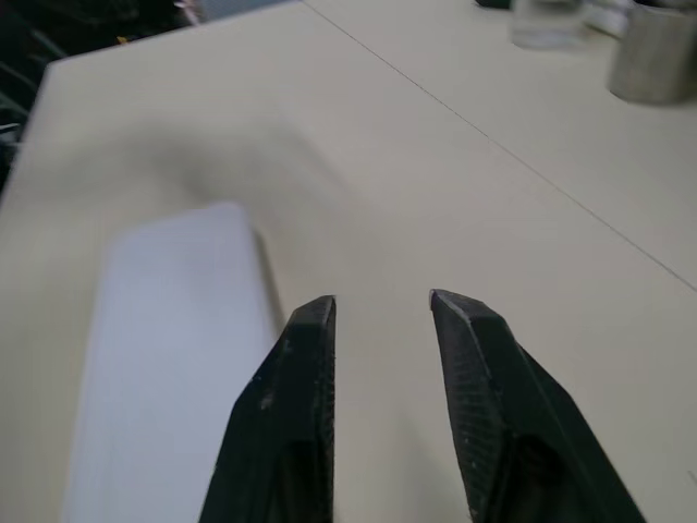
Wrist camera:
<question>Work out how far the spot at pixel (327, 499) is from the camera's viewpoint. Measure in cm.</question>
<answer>6.4 cm</answer>
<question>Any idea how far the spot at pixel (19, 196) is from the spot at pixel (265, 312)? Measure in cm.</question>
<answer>29.5 cm</answer>
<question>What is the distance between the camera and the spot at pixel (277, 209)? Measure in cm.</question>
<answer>30.4 cm</answer>
